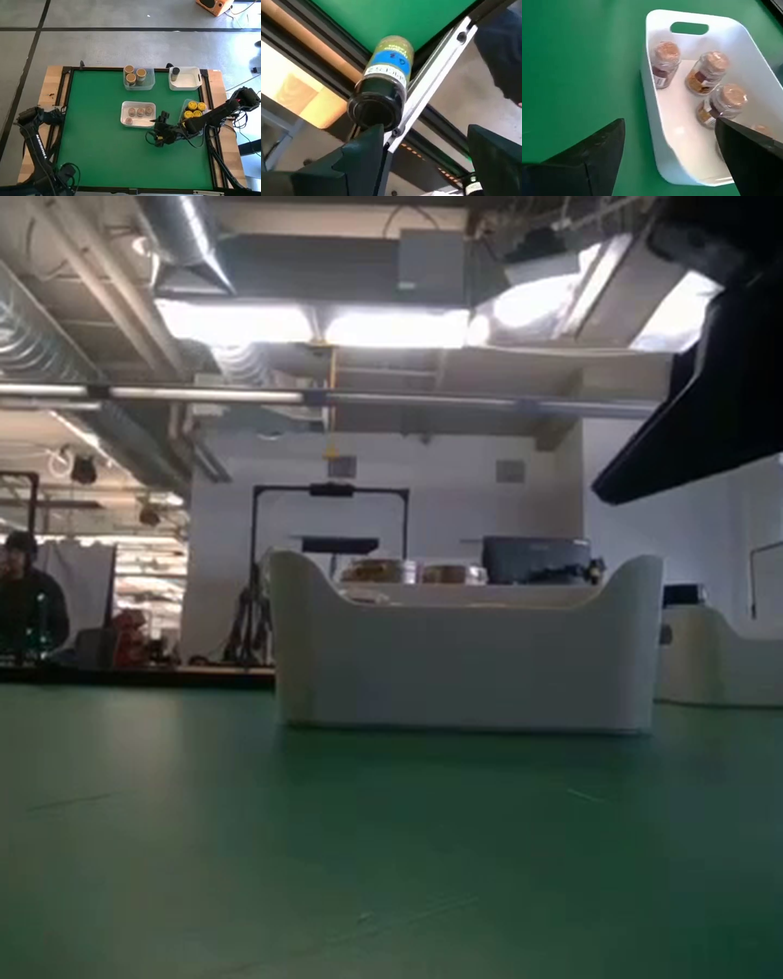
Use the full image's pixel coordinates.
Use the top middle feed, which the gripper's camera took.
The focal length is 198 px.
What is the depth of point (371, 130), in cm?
9.3
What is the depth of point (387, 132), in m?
0.183
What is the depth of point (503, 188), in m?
0.069
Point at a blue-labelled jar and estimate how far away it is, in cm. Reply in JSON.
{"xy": [382, 77], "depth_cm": 15.9}
